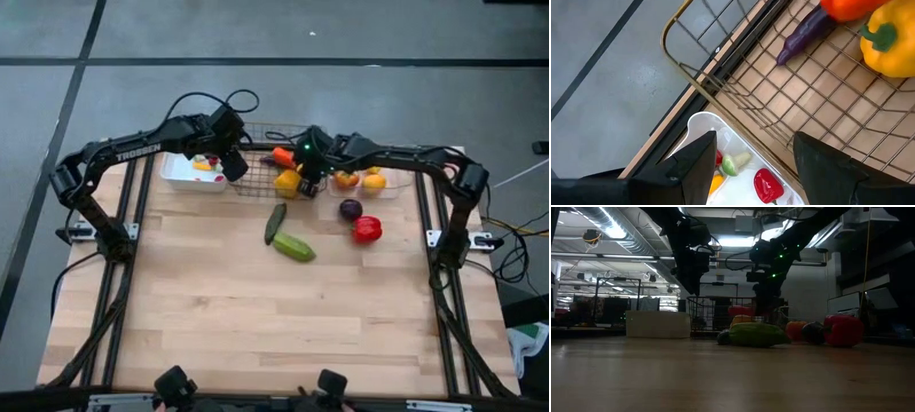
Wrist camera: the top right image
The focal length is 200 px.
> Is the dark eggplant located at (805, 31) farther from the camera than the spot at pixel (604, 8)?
no
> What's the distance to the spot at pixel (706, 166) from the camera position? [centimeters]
8.1 cm
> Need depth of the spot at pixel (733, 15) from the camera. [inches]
44.3 in
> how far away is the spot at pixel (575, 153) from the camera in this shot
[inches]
50.5 in
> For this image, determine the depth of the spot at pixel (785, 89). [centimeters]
25.7 cm
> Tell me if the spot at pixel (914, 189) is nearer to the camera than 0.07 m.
yes
